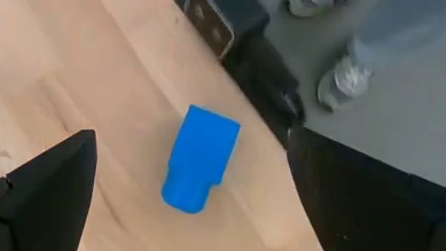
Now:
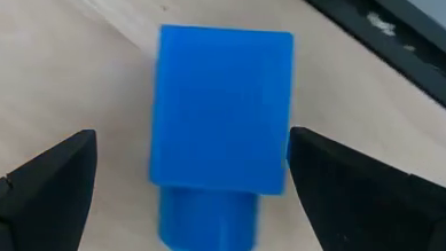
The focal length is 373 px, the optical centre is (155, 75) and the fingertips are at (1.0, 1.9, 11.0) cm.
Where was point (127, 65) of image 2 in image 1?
[168, 117]
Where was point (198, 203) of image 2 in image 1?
[184, 180]
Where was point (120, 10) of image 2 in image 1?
[172, 92]
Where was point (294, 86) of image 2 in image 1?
[234, 148]
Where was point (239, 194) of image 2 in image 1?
[203, 181]
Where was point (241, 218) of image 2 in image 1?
[201, 193]
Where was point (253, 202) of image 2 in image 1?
[208, 188]
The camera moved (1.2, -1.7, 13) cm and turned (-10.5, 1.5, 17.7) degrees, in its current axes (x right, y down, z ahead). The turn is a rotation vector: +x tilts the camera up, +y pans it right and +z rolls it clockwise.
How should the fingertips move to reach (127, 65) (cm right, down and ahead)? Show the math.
In image 1: (168, 117)
Lens distortion: small
Corrected for the turn = (168, 117) rotated by (10.5, -1.5, -17.7) degrees = (160, 45)
Parallax in x = 160 − 127 = 33 px
Pixels from centre = 160 − 155 = 5 px
Depth = (focal length × move right − pixels from centre × move ahead) / parallax = (373 × 1.2 − 5 × 13) / 33 = (447.6 − 65) / 33 = 382.6 / 33 = 11.6 cm
Right of the camera = (x − centre x) × depth / focal length = (127 − 155) × 11.6 / 373 = -0.9 cm
Down from the camera = (y − centre y) × depth / focal length = (65 − 75) × 11.6 / 373 = -0.3 cm
From the fingertips = (right, down, depth) − fingertips = (-0.9, -0.3, 11.6) − (1.0, 1.9, 11.0) = (-1.9, -2.2, 0.6) cm
Between the fingers? no
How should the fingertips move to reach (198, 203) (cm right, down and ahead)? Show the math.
In image 1: (184, 180)
Lens distortion: small
Corrected for the turn = (184, 180) rotated by (10.5, -1.5, -17.7) degrees = (193, 98)
Parallax in y = 98 − 203 = -105 px
Pixels from centre = 98 − 75 = 23 px
Depth = (focal length × move down − pixels from centre × move ahead) / parallax = (373 × (-1.7) − 23 × 13) / (-105) = (-634.1 − 299) / (-105) = -933.1 / (-105) = 8.9 cm
Right of the camera = (x − centre x) × depth / focal length = (198 − 155) × 8.9 / 373 = 1.0 cm
Down from the camera = (y − centre y) × depth / focal length = (203 − 75) × 8.9 / 373 = 3.1 cm
From the fingertips = (right, down, depth) − fingertips = (1.0, 3.1, 8.9) − (1.0, 1.9, 11.0) = (0.0, 1.2, -2.1) cm
Between the fingers? yes
